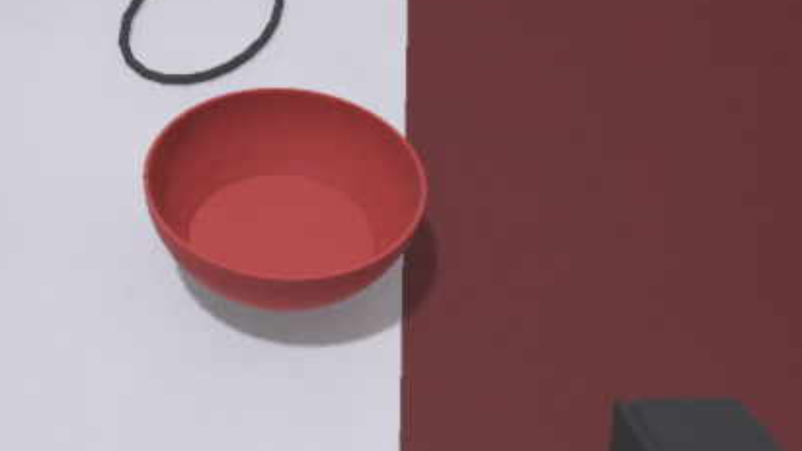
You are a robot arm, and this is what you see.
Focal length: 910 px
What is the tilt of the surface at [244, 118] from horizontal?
Approx. 76°
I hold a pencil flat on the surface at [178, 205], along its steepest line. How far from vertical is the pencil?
Approx. 34°
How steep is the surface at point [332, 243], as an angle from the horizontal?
Approx. 0°
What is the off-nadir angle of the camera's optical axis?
Approx. 46°
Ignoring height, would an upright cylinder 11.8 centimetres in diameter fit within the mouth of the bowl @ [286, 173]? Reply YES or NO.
NO
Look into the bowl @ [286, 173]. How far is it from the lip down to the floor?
Approx. 2.6 centimetres
